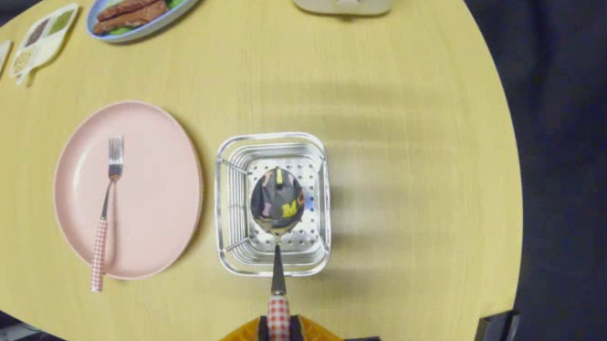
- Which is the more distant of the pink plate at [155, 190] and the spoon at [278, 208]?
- The pink plate
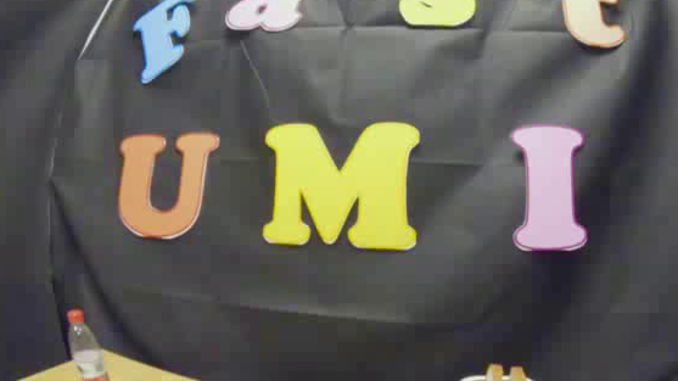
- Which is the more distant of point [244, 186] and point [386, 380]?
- Point [244, 186]
